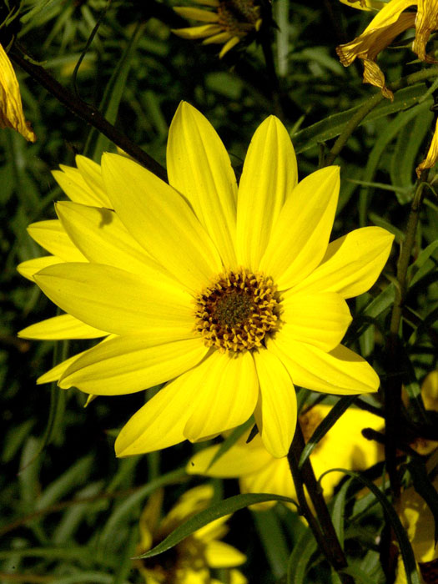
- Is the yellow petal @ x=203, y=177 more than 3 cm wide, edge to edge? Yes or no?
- no
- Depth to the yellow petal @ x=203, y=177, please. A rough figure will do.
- 22 cm
